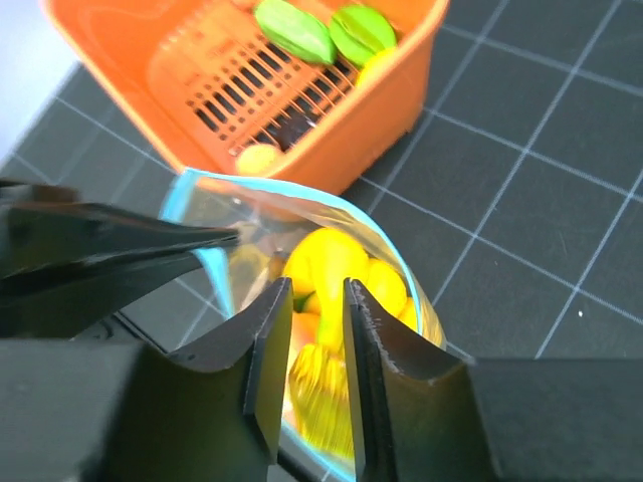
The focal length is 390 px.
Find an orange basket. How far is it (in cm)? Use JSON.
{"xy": [191, 67], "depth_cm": 52.6}
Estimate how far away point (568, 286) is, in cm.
37.1
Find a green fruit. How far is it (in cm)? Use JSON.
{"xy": [360, 32], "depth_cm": 41.6}
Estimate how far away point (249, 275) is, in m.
0.23
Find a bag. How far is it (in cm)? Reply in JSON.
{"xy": [275, 213], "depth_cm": 23.7}
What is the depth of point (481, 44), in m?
0.46
